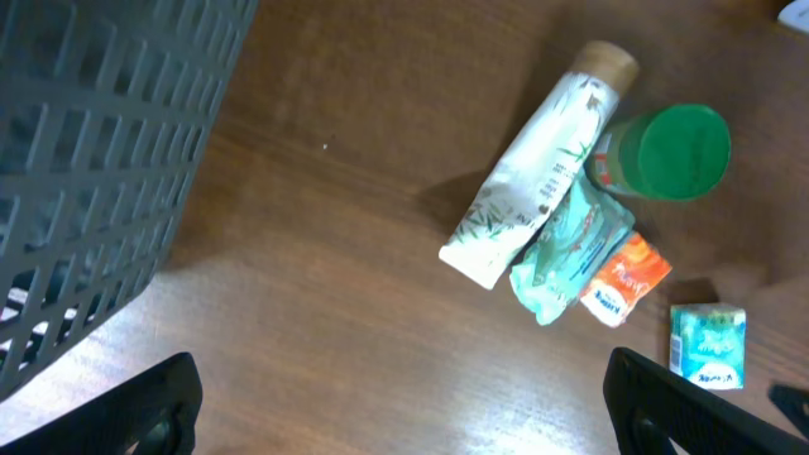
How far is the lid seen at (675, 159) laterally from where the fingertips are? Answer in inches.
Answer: 7.3 inches to the right
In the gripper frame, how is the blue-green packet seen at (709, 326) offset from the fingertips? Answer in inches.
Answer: 10.6 inches to the right / 6.5 inches down / 8.4 inches forward
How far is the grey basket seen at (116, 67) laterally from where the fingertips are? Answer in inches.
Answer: 4.8 inches to the left
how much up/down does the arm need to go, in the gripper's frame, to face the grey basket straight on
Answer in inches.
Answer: 2.3 inches up
